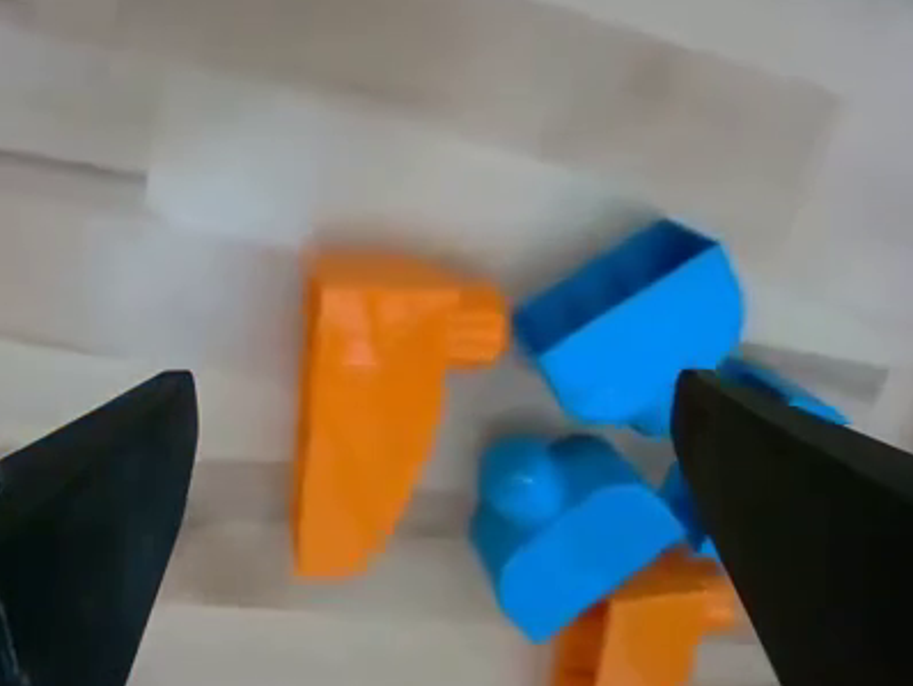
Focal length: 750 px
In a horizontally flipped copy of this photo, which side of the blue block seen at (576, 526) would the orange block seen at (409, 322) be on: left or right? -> right
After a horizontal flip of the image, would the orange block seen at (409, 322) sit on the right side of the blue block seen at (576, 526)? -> yes
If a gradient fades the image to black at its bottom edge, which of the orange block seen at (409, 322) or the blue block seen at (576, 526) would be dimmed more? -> the blue block
